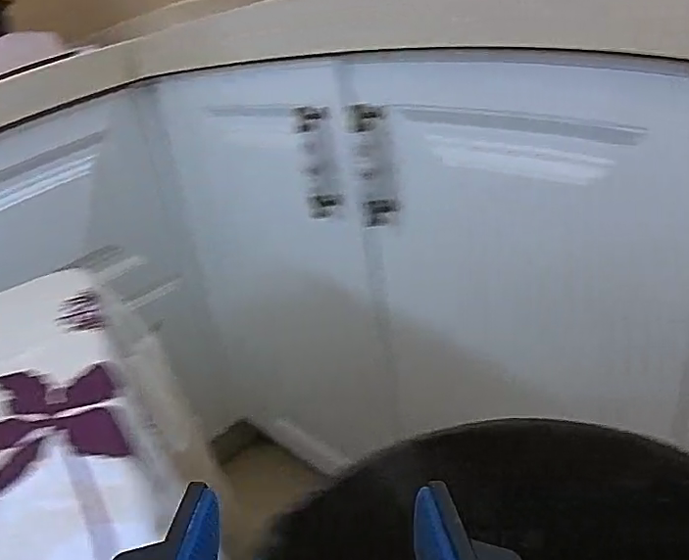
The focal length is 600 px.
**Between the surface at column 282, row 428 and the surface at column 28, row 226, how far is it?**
Around 51.4 cm

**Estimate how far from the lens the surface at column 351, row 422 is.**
Around 80.4 cm

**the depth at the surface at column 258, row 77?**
Around 63.7 cm

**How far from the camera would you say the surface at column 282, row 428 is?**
Around 97.4 cm

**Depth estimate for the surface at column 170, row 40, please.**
Around 70.6 cm

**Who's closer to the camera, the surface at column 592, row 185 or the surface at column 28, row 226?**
The surface at column 592, row 185

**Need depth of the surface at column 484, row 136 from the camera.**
Around 46.6 cm

